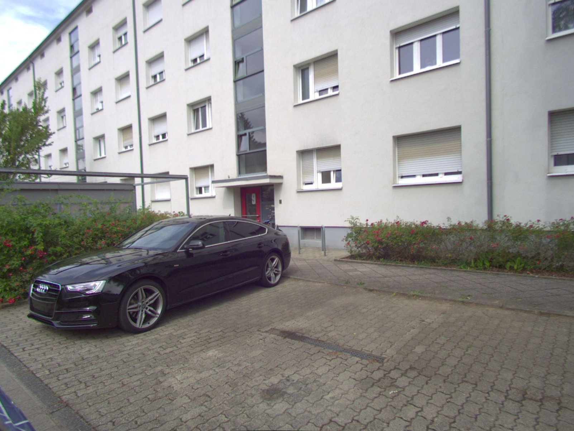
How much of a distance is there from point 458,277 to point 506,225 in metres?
2.15

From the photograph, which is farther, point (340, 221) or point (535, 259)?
point (340, 221)

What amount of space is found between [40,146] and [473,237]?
19915 mm

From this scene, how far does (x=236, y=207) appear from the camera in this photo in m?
14.3

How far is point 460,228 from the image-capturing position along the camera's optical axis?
895 cm

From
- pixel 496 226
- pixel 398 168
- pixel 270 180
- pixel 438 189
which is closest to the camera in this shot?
pixel 496 226

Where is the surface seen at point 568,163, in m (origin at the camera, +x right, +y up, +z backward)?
(6.11, 1.10, -7.98)

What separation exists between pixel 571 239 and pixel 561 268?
2.77 ft

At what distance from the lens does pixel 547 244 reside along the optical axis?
23.8 feet

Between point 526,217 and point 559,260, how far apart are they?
4.19 feet

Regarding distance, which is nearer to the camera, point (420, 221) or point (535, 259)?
point (535, 259)

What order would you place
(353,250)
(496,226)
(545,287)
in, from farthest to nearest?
(353,250) → (496,226) → (545,287)

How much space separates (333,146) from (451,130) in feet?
11.1

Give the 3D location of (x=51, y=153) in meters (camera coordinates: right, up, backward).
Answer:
(-18.37, 4.67, -27.28)

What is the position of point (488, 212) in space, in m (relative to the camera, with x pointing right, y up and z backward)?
(4.72, 0.08, -8.56)

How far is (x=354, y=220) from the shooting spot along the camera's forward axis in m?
10.8

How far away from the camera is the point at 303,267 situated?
886 cm

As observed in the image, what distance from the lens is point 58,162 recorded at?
2633 centimetres

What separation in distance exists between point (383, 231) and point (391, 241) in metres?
0.56

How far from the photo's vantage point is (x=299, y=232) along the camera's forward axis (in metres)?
10.6

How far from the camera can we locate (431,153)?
9.56m

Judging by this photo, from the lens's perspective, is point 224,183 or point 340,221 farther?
point 224,183

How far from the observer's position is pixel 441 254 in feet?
26.7
